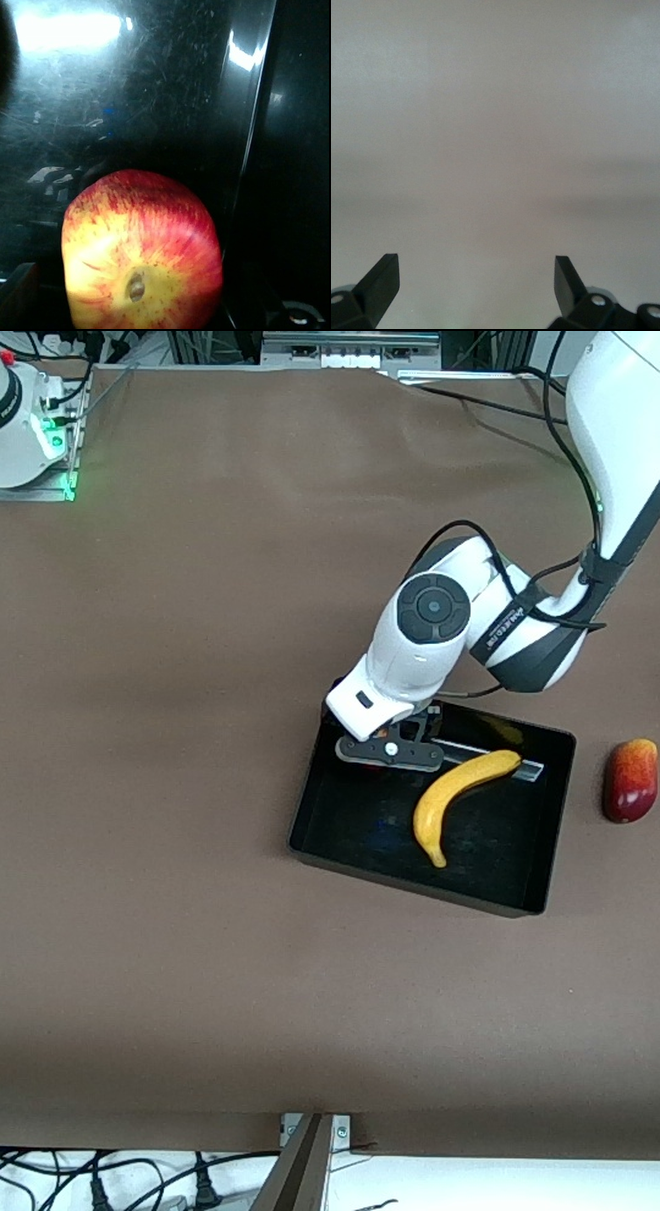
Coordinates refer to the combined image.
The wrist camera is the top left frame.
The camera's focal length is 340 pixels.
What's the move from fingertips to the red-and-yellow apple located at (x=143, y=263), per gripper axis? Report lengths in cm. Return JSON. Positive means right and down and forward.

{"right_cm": 0.3, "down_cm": -2.0, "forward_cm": -3.7}

